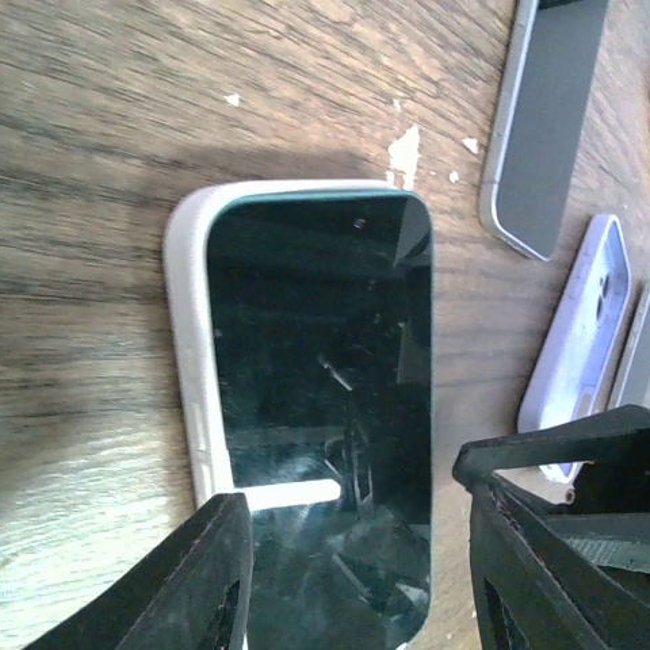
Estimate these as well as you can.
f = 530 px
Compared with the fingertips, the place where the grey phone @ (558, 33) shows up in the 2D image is higher.
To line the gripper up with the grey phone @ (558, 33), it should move 3.4 inches right and 3.6 inches up.
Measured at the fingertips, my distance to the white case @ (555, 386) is 8.1 inches.
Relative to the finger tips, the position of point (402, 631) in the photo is lower.
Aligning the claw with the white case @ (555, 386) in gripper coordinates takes 4.0 inches right and 2.7 inches down.
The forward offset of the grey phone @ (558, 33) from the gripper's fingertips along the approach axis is 7.4 inches.
